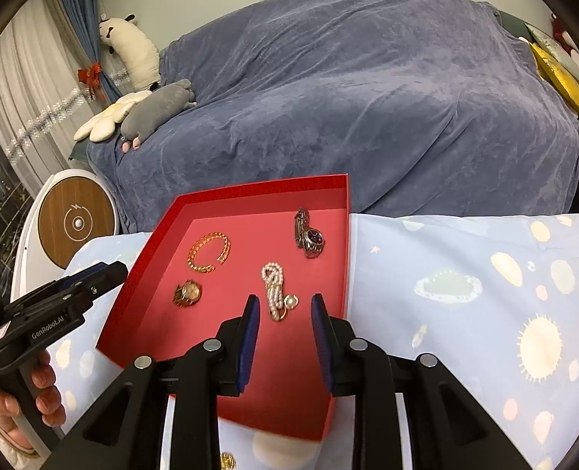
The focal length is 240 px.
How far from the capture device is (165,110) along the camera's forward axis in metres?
0.894

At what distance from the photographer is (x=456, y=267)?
0.183 m

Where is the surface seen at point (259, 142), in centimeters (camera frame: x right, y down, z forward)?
(-9.1, -28.6, 67.8)

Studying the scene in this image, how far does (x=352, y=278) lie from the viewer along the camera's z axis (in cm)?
21.1

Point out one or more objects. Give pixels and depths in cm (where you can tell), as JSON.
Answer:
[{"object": "pearl strand", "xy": [277, 293]}, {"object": "gold chain bracelet", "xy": [208, 252]}, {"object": "dark silver watch", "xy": [309, 234], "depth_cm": 24.4}, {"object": "gold watch", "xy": [187, 293], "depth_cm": 23.4}, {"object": "red tray", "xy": [138, 273], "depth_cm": 24.3}]

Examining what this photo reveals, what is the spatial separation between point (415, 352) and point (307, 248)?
0.470 ft

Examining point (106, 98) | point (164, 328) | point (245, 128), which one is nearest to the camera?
point (164, 328)

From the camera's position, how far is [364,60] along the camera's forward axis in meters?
0.708

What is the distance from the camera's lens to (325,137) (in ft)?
2.039

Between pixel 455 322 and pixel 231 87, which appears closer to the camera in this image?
pixel 455 322

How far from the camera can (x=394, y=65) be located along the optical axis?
0.667 meters

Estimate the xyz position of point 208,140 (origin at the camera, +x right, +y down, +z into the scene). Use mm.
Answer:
(-275, -325, 720)

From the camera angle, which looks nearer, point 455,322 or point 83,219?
point 455,322

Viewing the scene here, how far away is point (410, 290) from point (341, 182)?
134 mm

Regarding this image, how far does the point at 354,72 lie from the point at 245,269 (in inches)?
32.57

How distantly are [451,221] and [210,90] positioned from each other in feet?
4.120

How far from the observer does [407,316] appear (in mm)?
170

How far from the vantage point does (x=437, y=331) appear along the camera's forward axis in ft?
0.499
